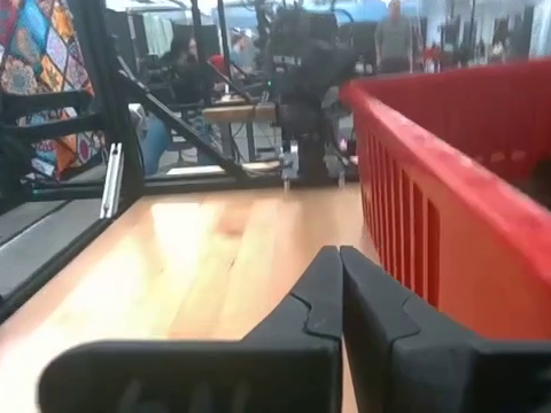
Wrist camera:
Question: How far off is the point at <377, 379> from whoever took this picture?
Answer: 2.8 in

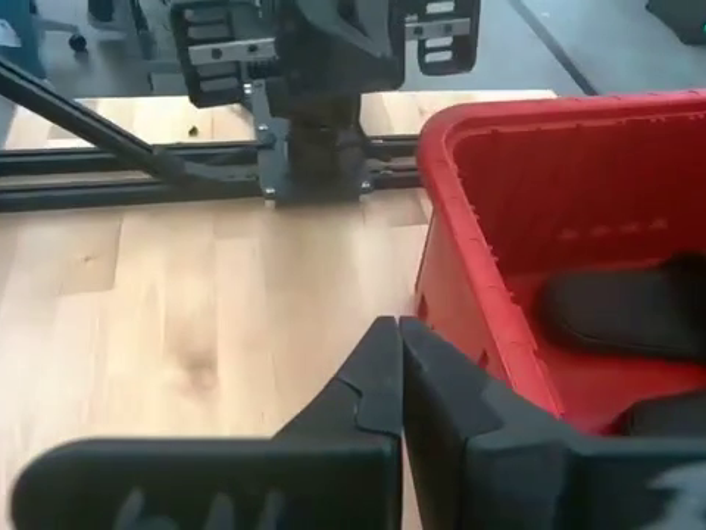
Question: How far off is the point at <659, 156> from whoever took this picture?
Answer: 15.2 in

